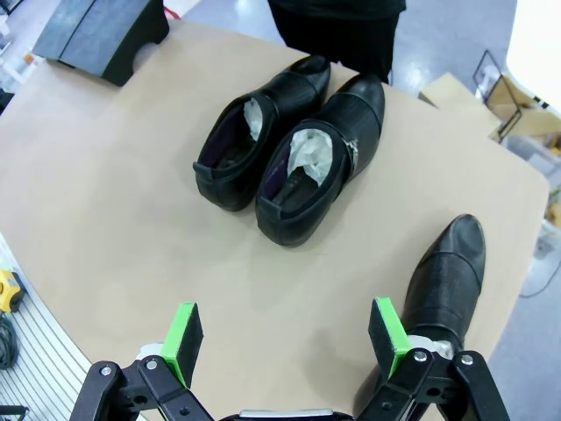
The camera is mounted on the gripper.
Q: Need depth of the surface at (125, 35) from the camera. Answer in a sentence.
A: It's 46.9 cm away.
Q: What depth would a depth sensor at the camera report for the surface at (33, 212)? Answer in a sentence.
A: It's roughly 48.5 cm from the lens.
Q: At what distance from the camera does the surface at (92, 115) appear? Tell me briefly.
A: 52.8 cm from the camera.
Q: Which is further into the scene, the surface at (388, 39) or the surface at (195, 268)? Tell me briefly.
A: Farther: the surface at (388, 39)
Q: How far into the scene is the surface at (400, 275), counting from the camera? Answer in a sentence.
A: It's about 36.1 cm away.
Q: Depth estimate for the surface at (544, 181), please. Tell me briefly.
A: Roughly 35.8 cm.
